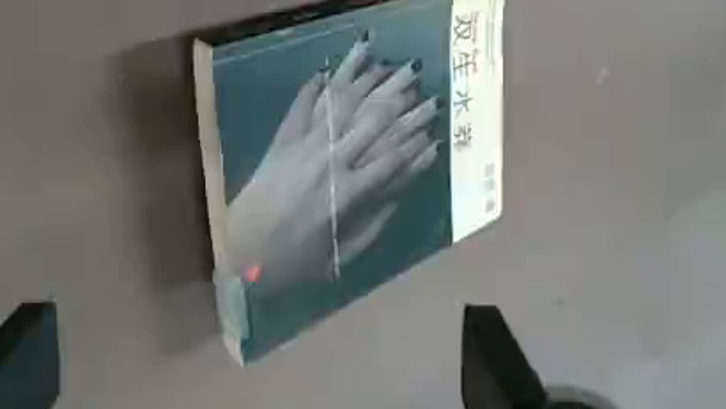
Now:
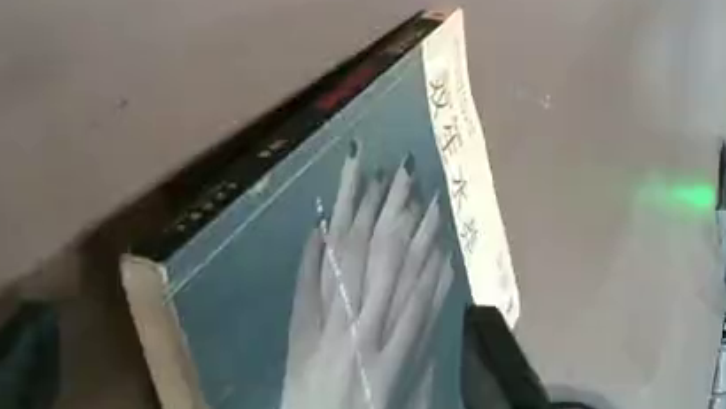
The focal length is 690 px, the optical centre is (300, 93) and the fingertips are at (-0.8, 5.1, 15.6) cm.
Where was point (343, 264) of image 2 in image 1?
[336, 104]
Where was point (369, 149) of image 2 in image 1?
[380, 42]
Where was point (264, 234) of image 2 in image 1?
[280, 60]
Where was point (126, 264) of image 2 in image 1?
[195, 45]
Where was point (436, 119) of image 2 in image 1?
[455, 44]
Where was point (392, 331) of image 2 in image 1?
[365, 164]
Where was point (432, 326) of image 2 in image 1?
[404, 183]
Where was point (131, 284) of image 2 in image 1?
[195, 56]
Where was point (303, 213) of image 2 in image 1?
[313, 60]
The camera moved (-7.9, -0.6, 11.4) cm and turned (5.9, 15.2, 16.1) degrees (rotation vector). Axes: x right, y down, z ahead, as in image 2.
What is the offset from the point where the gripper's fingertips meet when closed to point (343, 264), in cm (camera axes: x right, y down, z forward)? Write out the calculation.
Match in image 1: (336, 104)
Lens distortion: small
Corrected for the turn = (336, 104) rotated by (-5.9, -15.2, -16.1) degrees = (165, 191)
Shift in x = 165 - 343 = -178 px
Pixels from centre = 165 - 300 = -135 px
Depth = (focal length · move right - pixels from centre · move ahead) / shift = (690 · (-7.9) - (-135) · 11.4) / (-178) = (-5451 - (-1539)) / (-178) = -3912 / (-178) = 22.0 cm
Right of the camera = (x - centre x) · depth / focal length = (343 - 300) · 22.0 / 690 = 1.4 cm
Down from the camera = (y - centre y) · depth / focal length = (264 - 93) · 22.0 / 690 = 5.5 cm
From the fingertips = (right, down, depth) - fingertips = (1.4, 5.5, 22.0) - (-0.8, 5.1, 15.6) = (2.2, 0.4, 6.4) cm
Between the fingers? no
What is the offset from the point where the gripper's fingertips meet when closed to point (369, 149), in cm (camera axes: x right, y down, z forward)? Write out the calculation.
Match in image 1: (380, 42)
Lens distortion: small
Corrected for the turn = (380, 42) rotated by (-5.9, -15.2, -16.1) degrees = (191, 118)
Shift in x = 191 - 369 = -178 px
Pixels from centre = 191 - 300 = -109 px
Depth = (focal length · move right - pixels from centre · move ahead) / shift = (690 · (-7.9) - (-109) · 11.4) / (-178) = (-5451 - (-1242.6)) / (-178) = -4208.4 / (-178) = 23.6 cm
Right of the camera = (x - centre x) · depth / focal length = (369 - 300) · 23.6 / 690 = 2.4 cm
Down from the camera = (y - centre y) · depth / focal length = (149 - 93) · 23.6 / 690 = 1.9 cm
From the fingertips = (right, down, depth) - fingertips = (2.4, 1.9, 23.6) - (-0.8, 5.1, 15.6) = (3.2, -3.2, 8.0) cm
Between the fingers? no
